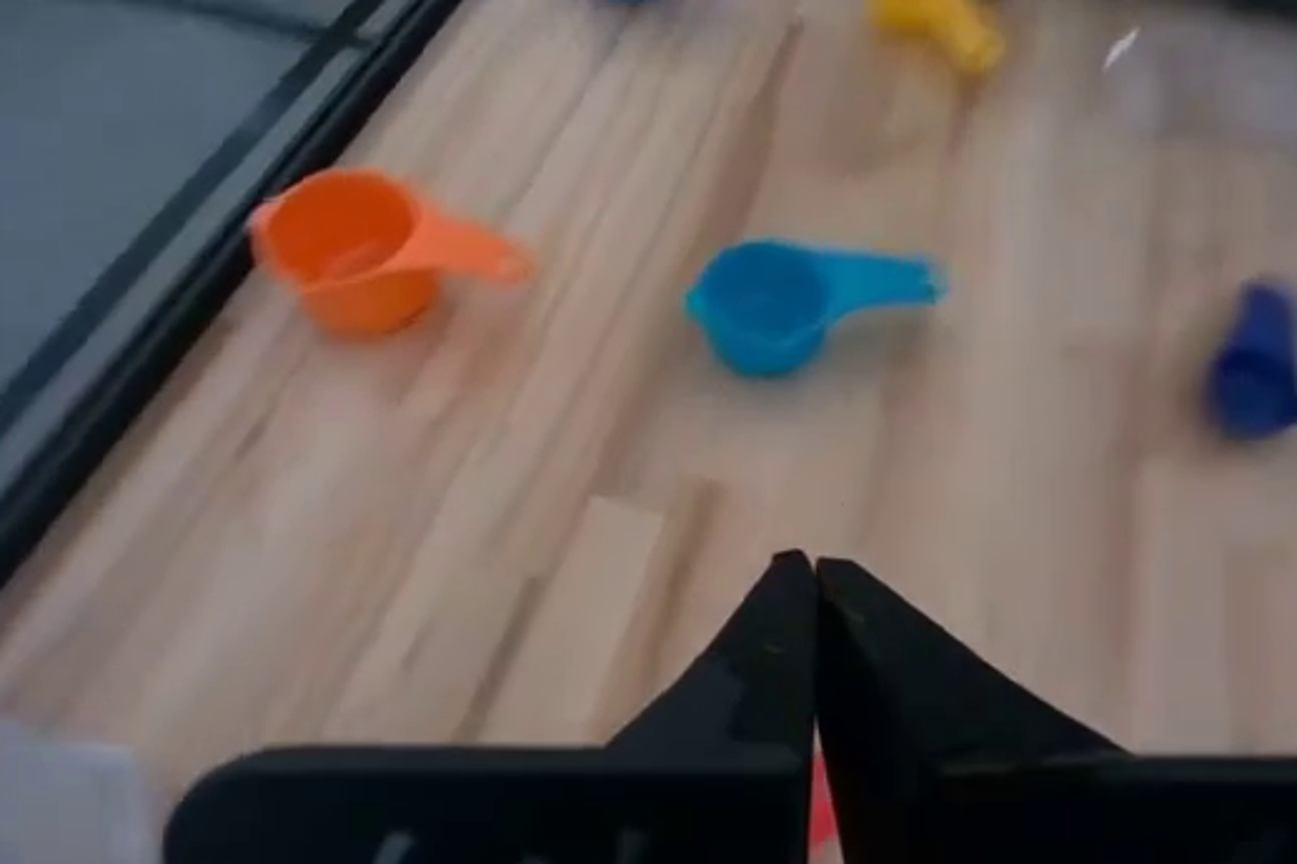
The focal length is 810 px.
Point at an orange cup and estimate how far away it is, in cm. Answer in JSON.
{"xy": [356, 239], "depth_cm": 48.3}
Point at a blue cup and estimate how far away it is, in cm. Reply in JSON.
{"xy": [1258, 401], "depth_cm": 43.8}
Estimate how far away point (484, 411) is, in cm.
44.3
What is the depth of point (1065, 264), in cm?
50.5
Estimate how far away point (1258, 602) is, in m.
0.400
